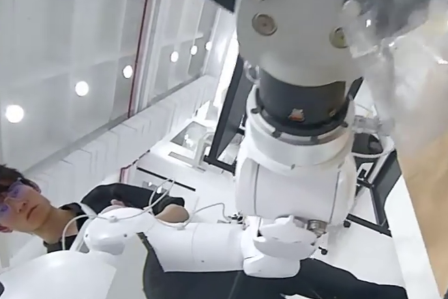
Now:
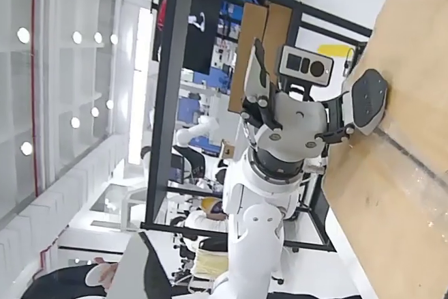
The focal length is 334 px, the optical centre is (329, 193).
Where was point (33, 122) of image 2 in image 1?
[137, 48]
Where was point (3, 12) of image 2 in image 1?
out of view
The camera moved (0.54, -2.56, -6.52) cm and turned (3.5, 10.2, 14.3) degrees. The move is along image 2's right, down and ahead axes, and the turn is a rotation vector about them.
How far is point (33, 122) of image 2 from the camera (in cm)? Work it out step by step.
Same point in image 1: (137, 48)
Lens distortion: too large to triangulate
Depth by eye ≈ 406.5 cm
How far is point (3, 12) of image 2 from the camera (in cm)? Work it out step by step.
Same point in image 1: out of view, so can't triangulate
Depth by eye ≈ 339.4 cm
